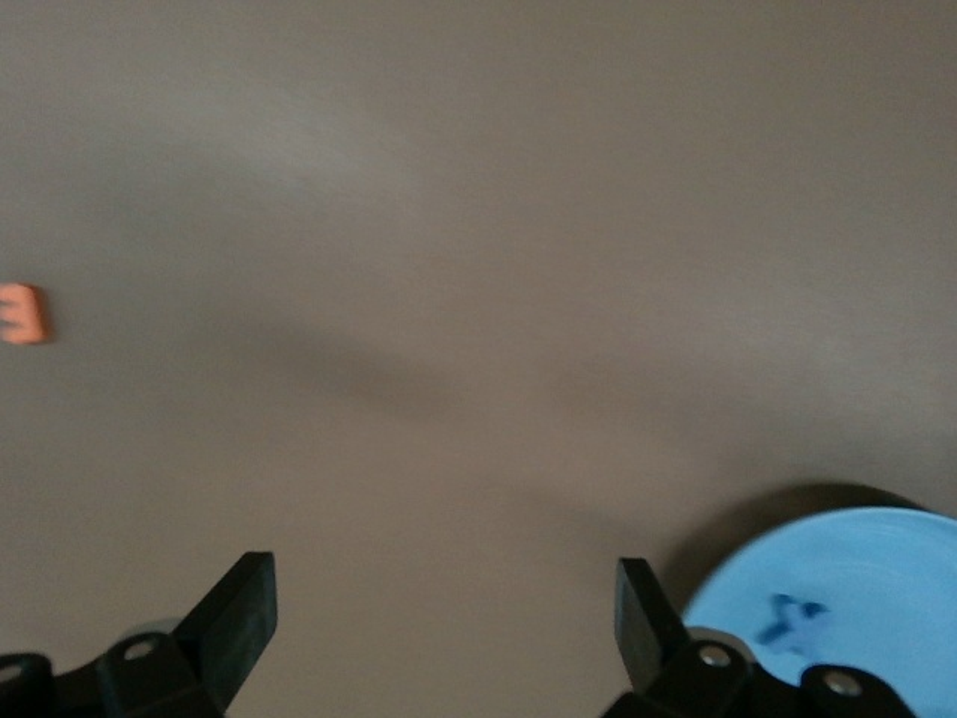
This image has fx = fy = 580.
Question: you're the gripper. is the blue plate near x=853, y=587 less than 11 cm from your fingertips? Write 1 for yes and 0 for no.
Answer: 0

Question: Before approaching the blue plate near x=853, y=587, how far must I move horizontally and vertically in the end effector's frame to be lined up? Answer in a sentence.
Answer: The alignment correction needed for the blue plate near x=853, y=587 in the gripper's frame is 20.3 cm right and 6.5 cm down.

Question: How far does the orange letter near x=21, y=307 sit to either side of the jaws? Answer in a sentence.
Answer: In the left-right direction, the orange letter near x=21, y=307 is displaced from the claw by 24.5 cm left.

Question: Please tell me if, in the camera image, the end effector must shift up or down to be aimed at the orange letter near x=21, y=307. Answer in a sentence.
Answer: To be aimed dead at the orange letter near x=21, y=307, I should move in my camera view up.

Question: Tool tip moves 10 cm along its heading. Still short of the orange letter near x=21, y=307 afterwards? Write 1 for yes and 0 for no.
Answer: 1

